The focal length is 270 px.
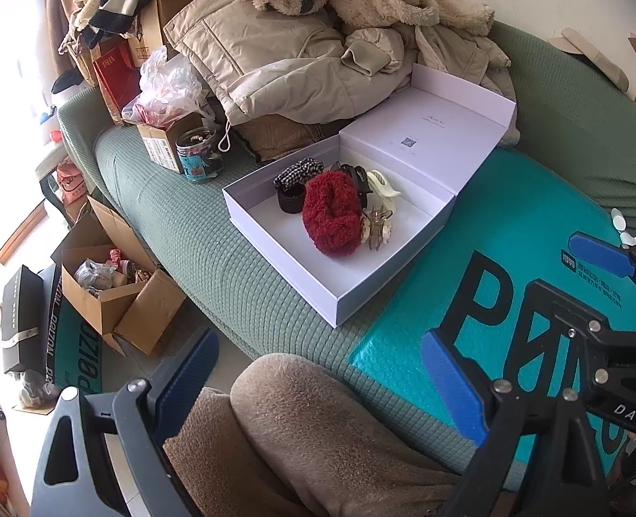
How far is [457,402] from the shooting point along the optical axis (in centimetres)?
7.4

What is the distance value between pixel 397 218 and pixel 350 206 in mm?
91

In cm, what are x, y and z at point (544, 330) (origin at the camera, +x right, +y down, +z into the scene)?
(29.5, 9.7, 25.2)

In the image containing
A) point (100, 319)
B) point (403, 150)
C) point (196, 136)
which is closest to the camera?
point (403, 150)

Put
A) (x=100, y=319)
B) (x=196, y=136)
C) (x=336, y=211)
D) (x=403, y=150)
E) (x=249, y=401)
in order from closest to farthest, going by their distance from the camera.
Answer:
(x=249, y=401), (x=336, y=211), (x=403, y=150), (x=196, y=136), (x=100, y=319)

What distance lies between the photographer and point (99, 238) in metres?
0.613

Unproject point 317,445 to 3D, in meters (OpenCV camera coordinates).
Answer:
(-0.001, 0.162, 0.193)

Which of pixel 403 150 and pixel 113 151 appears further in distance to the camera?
pixel 113 151

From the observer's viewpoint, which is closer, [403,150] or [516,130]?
[403,150]

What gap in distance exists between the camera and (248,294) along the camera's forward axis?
327mm

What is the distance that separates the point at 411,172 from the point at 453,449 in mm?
355

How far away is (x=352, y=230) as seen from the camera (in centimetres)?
30.3

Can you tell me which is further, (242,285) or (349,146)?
(349,146)

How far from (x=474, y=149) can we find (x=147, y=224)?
597 millimetres

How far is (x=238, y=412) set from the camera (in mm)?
220

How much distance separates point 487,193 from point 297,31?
1.466 ft

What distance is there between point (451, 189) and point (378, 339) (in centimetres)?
21.6

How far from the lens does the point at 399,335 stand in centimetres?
26.8

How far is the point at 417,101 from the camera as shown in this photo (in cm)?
42.9

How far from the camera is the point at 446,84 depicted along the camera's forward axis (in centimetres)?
39.9

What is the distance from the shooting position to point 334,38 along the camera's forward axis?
39.7 centimetres

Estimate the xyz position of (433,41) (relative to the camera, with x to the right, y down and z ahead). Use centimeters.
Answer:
(25.0, -46.6, 40.2)

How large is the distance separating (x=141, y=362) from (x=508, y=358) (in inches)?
34.26
